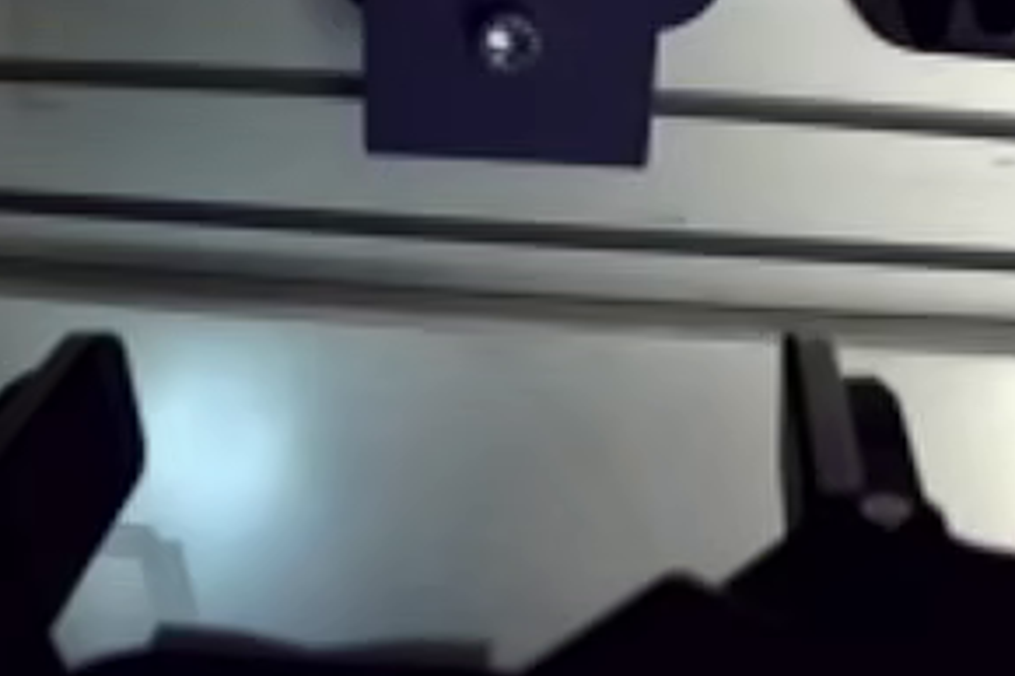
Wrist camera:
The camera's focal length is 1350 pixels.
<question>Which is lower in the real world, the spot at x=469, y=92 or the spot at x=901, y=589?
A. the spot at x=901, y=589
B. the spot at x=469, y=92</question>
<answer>B</answer>
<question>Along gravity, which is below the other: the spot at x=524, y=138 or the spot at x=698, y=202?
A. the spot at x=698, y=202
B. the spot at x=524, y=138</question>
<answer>A</answer>
